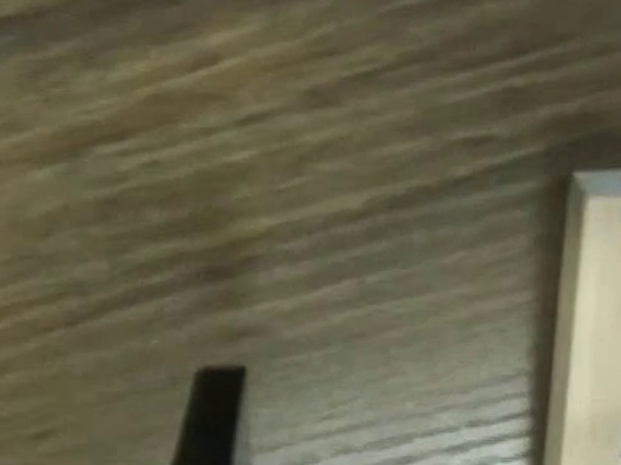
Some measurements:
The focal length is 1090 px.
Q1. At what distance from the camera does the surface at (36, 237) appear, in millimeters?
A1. 167 mm

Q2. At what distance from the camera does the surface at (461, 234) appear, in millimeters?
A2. 167 mm

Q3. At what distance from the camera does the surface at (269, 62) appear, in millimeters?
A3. 156 mm

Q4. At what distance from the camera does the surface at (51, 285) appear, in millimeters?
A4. 170 mm

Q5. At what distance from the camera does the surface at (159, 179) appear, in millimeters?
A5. 163 mm

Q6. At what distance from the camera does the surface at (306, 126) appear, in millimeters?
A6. 160 mm

